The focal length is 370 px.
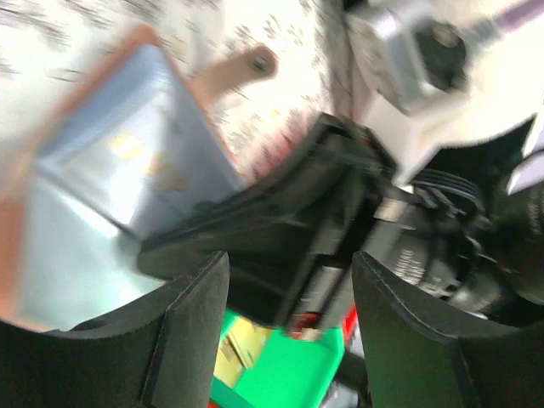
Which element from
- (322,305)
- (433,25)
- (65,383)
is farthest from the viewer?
(322,305)

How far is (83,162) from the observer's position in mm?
160

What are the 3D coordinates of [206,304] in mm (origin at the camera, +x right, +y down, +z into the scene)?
(-20, 30, 111)

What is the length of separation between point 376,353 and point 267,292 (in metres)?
0.082

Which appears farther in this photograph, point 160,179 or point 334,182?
point 160,179

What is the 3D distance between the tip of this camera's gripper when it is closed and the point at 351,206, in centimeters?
3.2

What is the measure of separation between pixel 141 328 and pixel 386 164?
0.117 metres

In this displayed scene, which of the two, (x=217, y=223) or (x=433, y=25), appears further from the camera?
(x=217, y=223)

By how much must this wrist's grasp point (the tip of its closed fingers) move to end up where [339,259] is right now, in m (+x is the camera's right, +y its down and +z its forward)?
(0.022, 0.004, 0.012)

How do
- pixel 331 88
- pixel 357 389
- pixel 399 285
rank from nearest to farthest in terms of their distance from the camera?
pixel 399 285
pixel 331 88
pixel 357 389

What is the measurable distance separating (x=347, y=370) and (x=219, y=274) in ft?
1.825

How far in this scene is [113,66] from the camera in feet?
0.564

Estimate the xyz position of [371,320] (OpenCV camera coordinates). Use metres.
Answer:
(0.031, 0.036, 0.110)

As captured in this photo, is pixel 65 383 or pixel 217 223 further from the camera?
pixel 217 223

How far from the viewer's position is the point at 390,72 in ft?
0.450

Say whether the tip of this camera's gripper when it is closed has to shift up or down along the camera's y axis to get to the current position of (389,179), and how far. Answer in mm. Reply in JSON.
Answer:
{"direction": "up", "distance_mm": 30}

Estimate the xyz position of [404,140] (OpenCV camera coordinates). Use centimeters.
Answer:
(5.4, -2.6, 14.7)

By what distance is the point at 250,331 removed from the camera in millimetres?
317

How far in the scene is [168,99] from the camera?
0.170m

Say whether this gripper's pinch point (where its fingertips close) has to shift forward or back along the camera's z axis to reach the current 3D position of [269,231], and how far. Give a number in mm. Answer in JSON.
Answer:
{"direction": "forward", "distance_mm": 20}

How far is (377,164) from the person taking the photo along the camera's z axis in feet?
0.486

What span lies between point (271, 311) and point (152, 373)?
113mm

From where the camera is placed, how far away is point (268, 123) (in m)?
0.292

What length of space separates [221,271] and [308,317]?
0.060 metres

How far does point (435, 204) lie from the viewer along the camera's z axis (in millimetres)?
180

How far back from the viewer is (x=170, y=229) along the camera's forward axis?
198mm

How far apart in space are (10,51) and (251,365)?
293 millimetres
